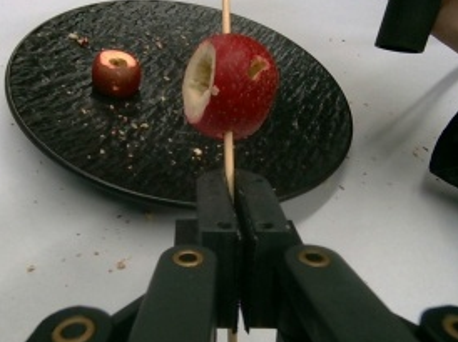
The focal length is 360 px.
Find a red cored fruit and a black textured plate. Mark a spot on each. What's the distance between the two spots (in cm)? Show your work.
Red cored fruit: at (117, 70), depth ≈ 20.9 cm
Black textured plate: at (126, 142), depth ≈ 19.2 cm
Difference across the image ≈ 4.4 cm
Depth difference = 20.9 - 19.2 = 1.7 cm
Total distance = sqrt(difference across the image^2 + depth difference^2) = sqrt(4.4^2 + 1.7^2) = 4.7 cm
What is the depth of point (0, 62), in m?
0.239
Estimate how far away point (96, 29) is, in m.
0.255
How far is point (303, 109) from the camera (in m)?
0.238
